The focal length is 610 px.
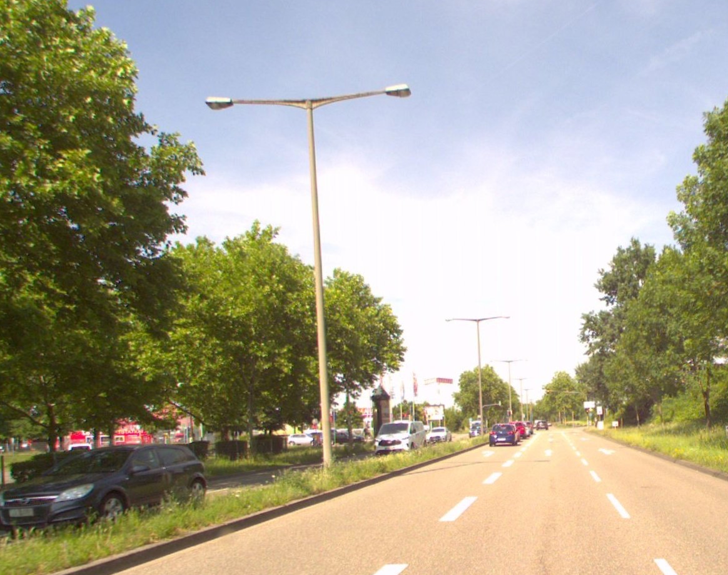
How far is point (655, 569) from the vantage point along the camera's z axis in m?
5.19

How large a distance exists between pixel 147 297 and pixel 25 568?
14070mm

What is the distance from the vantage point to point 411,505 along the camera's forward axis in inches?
445

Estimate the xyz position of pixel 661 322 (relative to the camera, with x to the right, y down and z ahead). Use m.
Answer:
(14.55, 1.25, 27.95)

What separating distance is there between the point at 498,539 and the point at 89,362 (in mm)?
28635

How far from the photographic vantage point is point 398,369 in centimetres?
4454

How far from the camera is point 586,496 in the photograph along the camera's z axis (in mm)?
11151

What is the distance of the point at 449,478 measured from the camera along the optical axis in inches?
654

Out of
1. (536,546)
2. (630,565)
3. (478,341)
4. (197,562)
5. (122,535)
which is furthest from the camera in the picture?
(478,341)

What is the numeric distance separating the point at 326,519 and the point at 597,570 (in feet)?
18.6

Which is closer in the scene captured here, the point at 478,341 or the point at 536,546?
the point at 536,546

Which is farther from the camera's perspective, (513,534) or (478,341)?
(478,341)

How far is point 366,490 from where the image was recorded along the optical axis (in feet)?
47.4

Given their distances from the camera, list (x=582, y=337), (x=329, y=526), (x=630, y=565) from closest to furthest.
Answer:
(x=630, y=565), (x=329, y=526), (x=582, y=337)

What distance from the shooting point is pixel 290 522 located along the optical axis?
10.0 meters

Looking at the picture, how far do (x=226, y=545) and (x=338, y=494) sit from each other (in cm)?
551

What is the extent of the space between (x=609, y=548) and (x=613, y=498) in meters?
4.81

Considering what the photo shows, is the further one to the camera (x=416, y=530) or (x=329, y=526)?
(x=329, y=526)

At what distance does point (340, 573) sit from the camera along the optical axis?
625 cm

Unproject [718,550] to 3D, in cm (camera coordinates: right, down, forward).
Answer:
(394, 285, 576)

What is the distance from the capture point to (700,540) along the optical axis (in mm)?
6357

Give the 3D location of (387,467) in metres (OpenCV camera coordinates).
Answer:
(0.65, 5.08, 17.72)

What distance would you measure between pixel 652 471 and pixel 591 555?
11.4 metres
